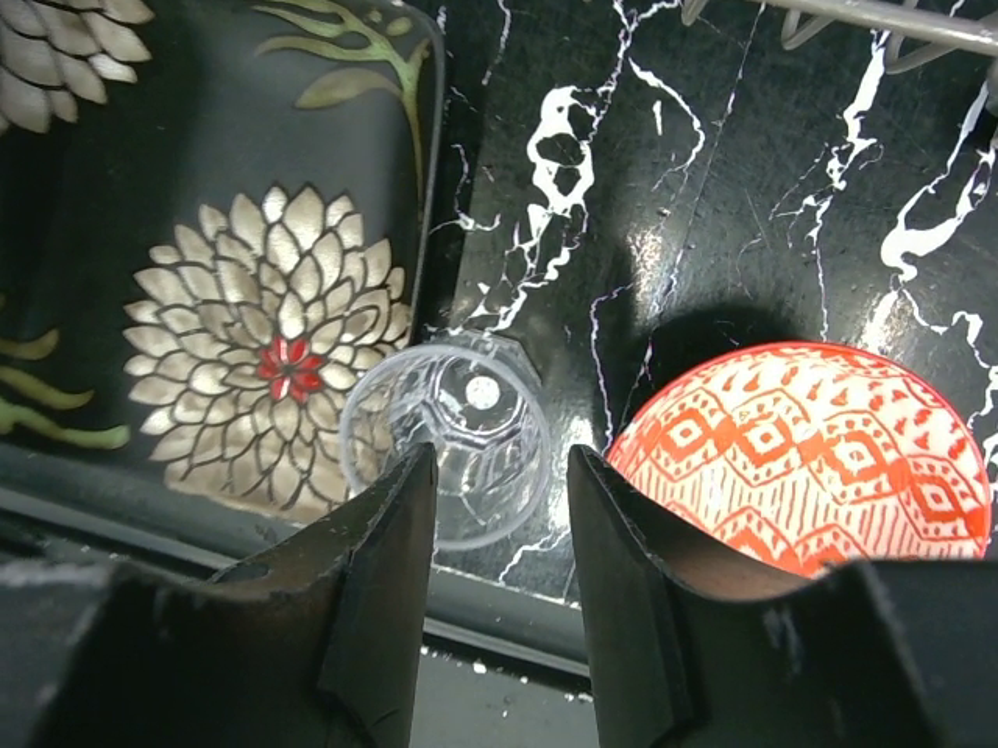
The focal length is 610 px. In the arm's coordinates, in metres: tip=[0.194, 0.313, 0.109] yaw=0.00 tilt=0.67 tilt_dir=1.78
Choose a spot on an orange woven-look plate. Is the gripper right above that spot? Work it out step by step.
Orange woven-look plate: at (813, 455)
Spot straight below the gripper: (541, 376)
Offset right in the image ≈ 0.102 m
Offset up in the image ≈ -0.025 m
Image right, in the arm's axes = (cos(yaw), sin(yaw)) = (cos(0.00), sin(0.00)) = (1.000, 0.000)
Image up, in the arm's axes = (-sin(yaw), cos(yaw)) = (0.000, 1.000)
Move = offset right × image right + offset up × image up = 0.102 × (1.000, 0.000) + (-0.025) × (0.000, 1.000) = (0.102, -0.025) m
Target = tip + move = (0.194, 0.313) + (0.102, -0.025) = (0.296, 0.288) m
Distance to move = √(0.102² + (-0.025)²) = 0.105 m
Lined up (within 0.02 m)? 0.105 ≥ 0.02, so no
